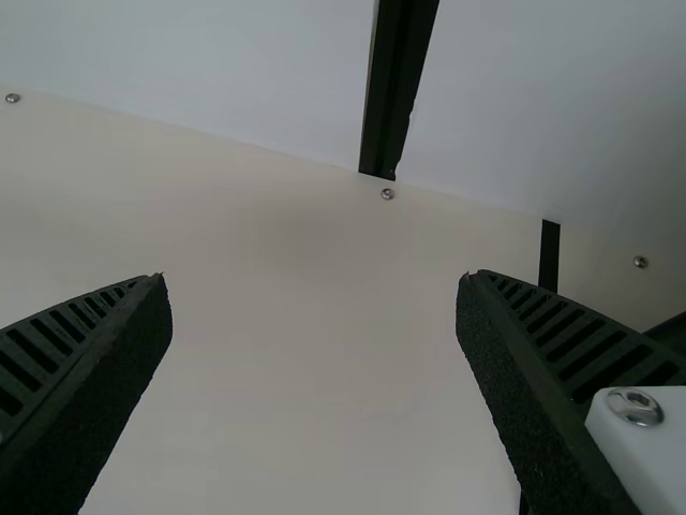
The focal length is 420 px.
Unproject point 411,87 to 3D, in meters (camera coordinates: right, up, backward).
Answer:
(0.054, 0.136, -0.338)

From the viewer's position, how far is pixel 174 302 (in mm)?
370

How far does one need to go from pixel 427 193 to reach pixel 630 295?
21.5 cm

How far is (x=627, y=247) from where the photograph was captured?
418mm

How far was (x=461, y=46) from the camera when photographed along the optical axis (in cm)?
29.6

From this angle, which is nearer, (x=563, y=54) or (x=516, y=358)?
(x=516, y=358)

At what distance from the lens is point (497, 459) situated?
0.324m

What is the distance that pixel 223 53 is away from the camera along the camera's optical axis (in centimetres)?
36.2

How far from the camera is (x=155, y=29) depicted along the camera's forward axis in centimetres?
35.9

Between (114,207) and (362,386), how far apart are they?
29.4cm

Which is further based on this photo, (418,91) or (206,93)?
(206,93)

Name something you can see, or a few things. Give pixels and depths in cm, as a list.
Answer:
- black wall strip (399, 85): 33.9 cm
- screw (388, 193): 43.3 cm

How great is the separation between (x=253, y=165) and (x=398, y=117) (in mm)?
162

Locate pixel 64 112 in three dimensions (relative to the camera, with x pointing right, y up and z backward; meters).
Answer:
(-0.311, 0.161, -0.465)

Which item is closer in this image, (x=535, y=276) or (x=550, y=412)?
(x=550, y=412)

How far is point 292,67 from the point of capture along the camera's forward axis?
0.355m

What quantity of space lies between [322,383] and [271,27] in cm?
28.6

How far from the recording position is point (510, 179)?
39.4cm
